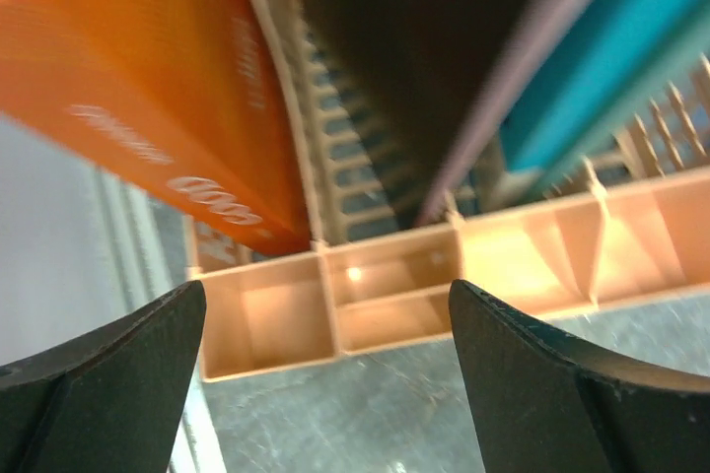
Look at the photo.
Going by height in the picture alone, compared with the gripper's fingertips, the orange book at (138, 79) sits higher.
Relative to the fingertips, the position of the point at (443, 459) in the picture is lower.
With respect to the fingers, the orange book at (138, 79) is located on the left.
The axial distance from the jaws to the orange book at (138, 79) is 2.9 cm.
